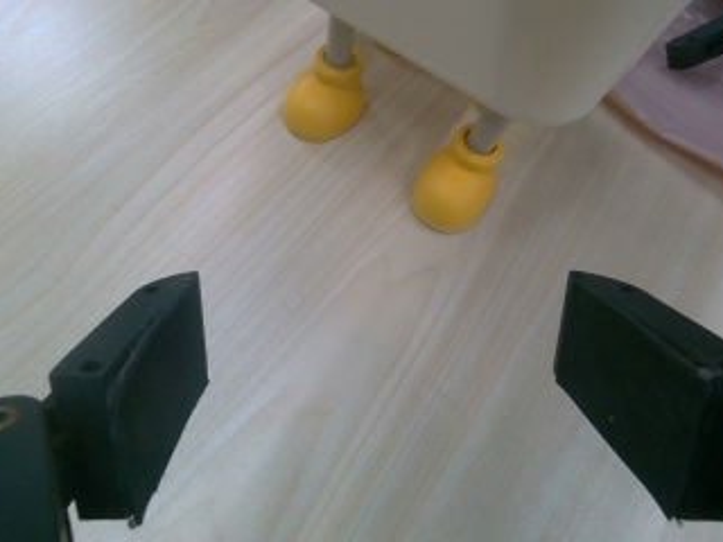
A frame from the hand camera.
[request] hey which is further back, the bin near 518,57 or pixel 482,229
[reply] It's pixel 482,229.
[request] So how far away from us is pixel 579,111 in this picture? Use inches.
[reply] It's roughly 6.7 in from the lens.
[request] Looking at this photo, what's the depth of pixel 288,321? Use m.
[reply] Close to 0.206 m.
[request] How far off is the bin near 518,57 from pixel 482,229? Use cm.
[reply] Best guess: 9.7 cm.
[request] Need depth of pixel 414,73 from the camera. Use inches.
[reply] It's 10.8 in away.
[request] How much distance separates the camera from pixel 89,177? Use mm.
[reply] 219 mm, roughly.
